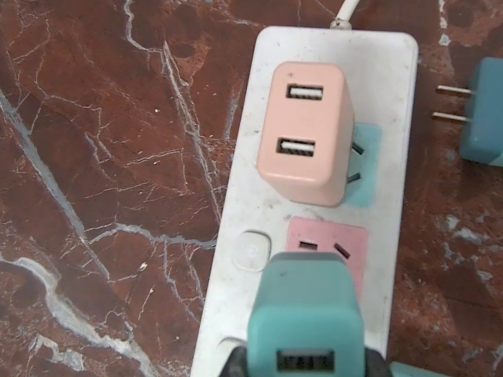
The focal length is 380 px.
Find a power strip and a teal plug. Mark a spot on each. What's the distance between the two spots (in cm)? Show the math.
Power strip: pixel (376, 57), depth ≈ 17.3 cm
Teal plug: pixel (305, 323), depth ≈ 8.2 cm
Difference across the image ≈ 8.3 cm
Depth difference = 17.3 - 8.2 = 9.1 cm
Distance = √(difference across the image² + depth difference²) = √(8.3² + 9.1²) = 12.3 cm
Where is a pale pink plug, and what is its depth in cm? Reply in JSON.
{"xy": [305, 141], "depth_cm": 12.2}
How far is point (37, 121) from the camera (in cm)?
24.1
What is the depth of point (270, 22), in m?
0.22
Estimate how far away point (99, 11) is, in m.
0.25
